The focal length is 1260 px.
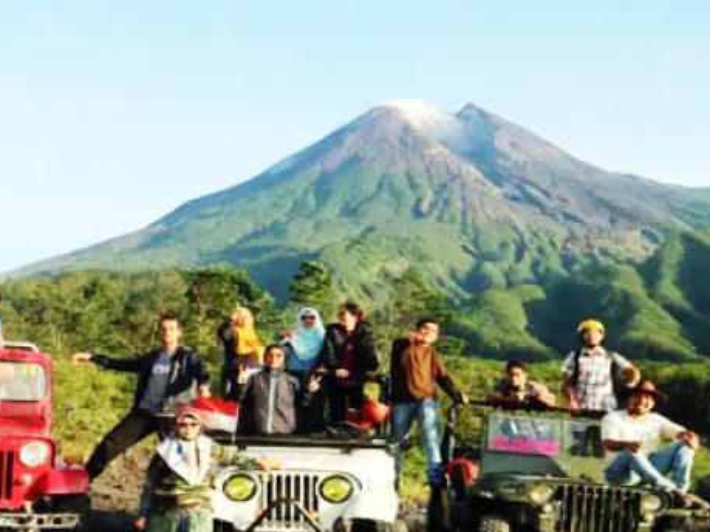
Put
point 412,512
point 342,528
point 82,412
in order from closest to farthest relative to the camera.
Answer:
point 342,528 < point 412,512 < point 82,412

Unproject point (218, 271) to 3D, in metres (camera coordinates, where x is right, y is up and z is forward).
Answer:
(-4.13, -0.17, 38.21)

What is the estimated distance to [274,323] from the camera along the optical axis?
1712 inches

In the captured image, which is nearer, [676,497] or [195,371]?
[676,497]

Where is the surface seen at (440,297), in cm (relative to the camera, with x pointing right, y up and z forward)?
(336, -127, 5012)

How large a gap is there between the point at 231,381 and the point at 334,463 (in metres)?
2.07

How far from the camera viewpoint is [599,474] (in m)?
10.2

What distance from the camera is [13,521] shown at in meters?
9.58

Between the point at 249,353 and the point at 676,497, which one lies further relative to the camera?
the point at 249,353

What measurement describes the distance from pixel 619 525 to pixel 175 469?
3.30 meters

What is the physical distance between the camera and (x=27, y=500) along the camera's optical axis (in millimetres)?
10181

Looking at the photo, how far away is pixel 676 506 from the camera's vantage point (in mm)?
9320

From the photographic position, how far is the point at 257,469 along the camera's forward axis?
935 centimetres

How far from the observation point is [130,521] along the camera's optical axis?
42.6 ft

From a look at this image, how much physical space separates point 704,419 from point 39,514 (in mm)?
39168

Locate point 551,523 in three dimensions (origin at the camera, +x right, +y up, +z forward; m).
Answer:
(1.44, -1.89, 9.25)

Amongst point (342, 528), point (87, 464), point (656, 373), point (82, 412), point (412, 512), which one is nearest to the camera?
point (342, 528)

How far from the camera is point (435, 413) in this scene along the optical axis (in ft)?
37.9

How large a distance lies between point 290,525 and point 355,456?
726 millimetres

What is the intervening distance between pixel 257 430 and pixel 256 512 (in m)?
1.26

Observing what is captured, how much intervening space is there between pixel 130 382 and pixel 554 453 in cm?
2090

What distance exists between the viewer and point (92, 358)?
37.3ft
